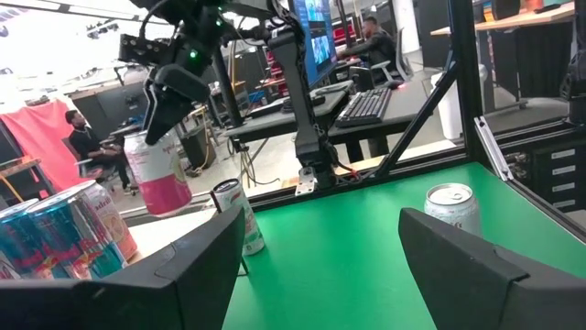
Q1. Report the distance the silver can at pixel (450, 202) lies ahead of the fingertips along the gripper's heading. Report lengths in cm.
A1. 23.6cm

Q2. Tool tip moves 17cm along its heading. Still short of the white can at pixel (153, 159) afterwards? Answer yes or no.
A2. Yes

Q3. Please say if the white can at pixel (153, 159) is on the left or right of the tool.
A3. Left

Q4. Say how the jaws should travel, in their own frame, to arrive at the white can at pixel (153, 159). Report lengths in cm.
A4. Left by 21.1cm, down by 7.6cm, forward by 29.6cm

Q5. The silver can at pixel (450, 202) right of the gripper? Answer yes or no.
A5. Yes

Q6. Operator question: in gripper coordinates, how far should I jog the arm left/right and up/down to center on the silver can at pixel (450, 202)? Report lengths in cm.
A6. Right by 18.3cm, down by 11.1cm

